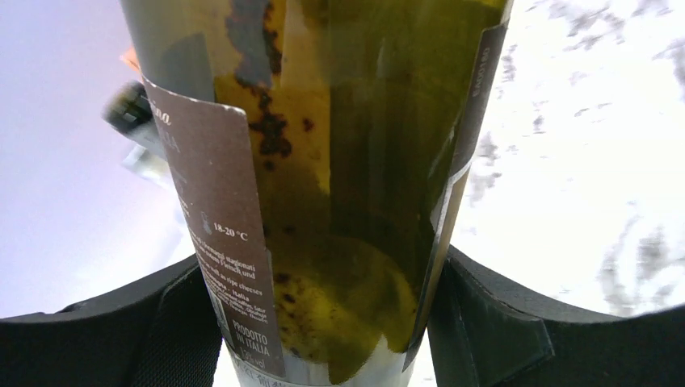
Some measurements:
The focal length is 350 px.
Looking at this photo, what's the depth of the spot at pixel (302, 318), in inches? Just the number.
3.0
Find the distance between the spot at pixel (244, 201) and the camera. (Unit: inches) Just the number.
2.4
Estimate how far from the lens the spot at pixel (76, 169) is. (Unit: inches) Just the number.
21.2
